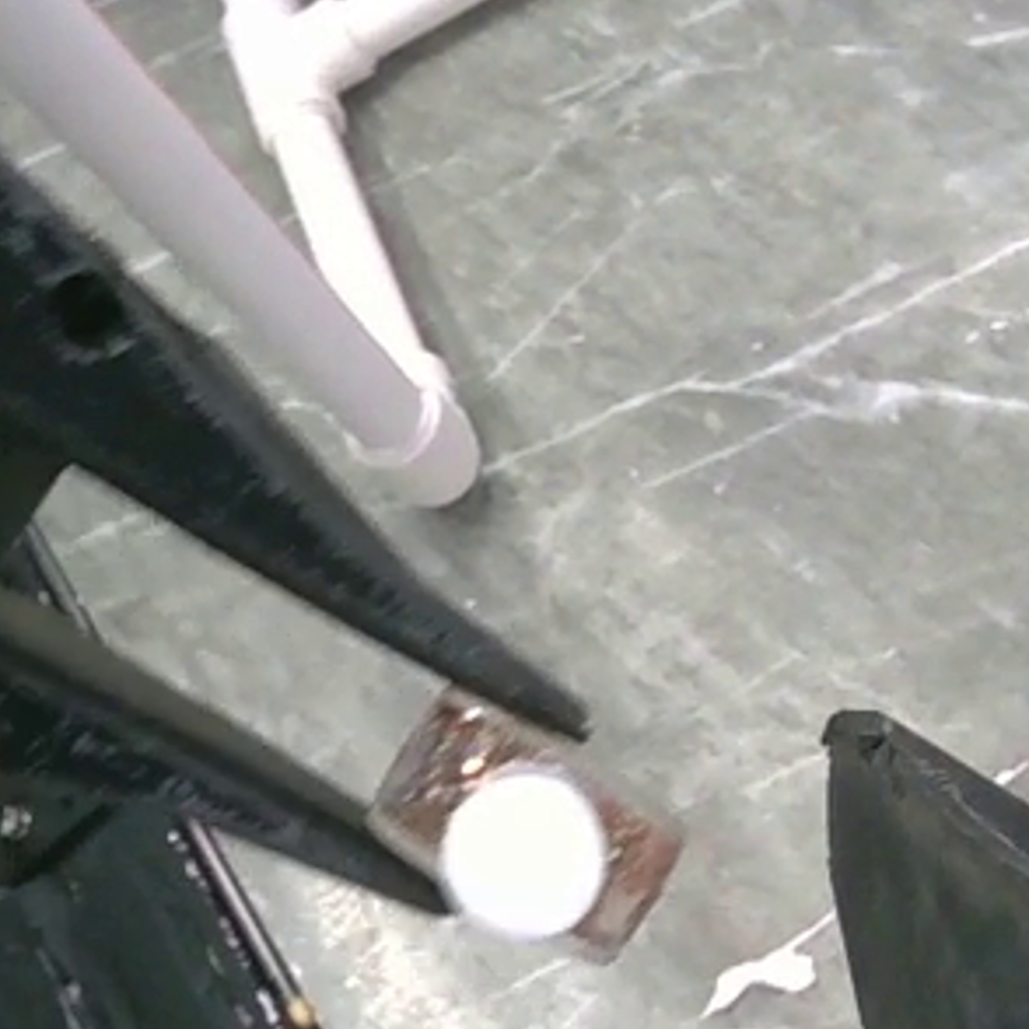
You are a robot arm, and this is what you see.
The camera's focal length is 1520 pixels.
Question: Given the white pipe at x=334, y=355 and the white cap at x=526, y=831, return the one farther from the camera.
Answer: white pipe

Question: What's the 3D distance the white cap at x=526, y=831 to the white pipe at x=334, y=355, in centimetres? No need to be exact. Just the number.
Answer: 29

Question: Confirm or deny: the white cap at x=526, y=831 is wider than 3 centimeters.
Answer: No.

